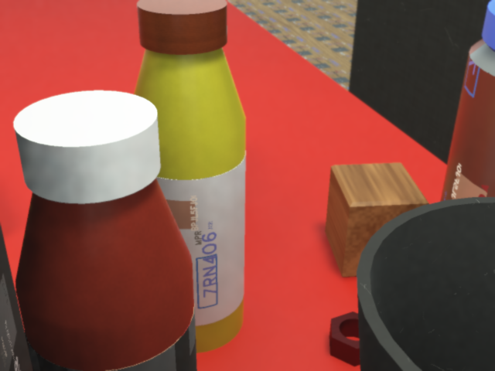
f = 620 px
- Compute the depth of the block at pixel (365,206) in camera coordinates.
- 28.0 centimetres.
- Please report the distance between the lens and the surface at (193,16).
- 19.4 centimetres.
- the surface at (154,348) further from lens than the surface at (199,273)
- No.
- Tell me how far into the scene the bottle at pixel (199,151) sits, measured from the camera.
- 21.1 centimetres.
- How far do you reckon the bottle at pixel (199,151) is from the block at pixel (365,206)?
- 10.0 centimetres.
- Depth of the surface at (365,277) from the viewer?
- 13.8 centimetres.
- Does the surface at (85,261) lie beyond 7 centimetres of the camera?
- Yes.
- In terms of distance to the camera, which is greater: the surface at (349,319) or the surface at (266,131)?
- The surface at (266,131).
